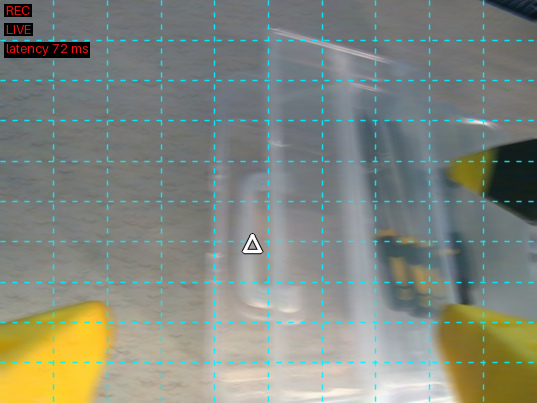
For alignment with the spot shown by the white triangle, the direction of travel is left.
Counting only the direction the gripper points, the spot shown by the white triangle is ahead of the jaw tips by 0.184 metres.
